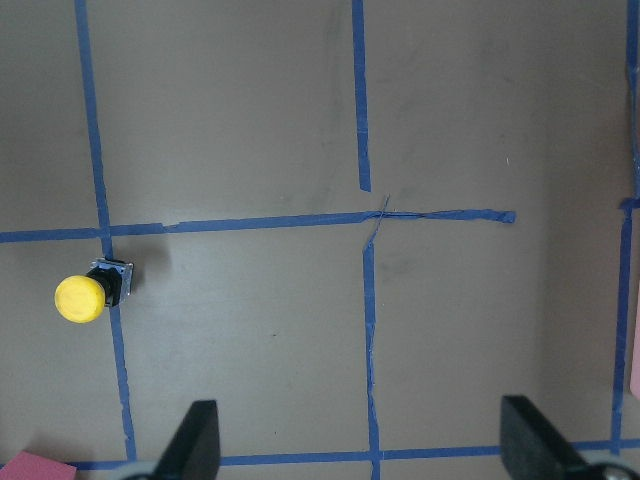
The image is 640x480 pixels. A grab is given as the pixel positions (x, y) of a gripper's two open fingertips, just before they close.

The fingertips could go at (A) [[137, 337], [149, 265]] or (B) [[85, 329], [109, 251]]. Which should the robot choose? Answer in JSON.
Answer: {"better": "B", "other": "misses"}

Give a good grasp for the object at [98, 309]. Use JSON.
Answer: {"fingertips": [[78, 260], [114, 321]]}

